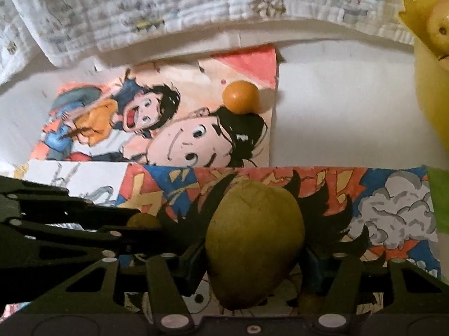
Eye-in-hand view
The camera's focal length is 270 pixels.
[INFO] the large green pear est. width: 4 cm
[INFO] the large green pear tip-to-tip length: 6 cm
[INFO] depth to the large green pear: 11 cm
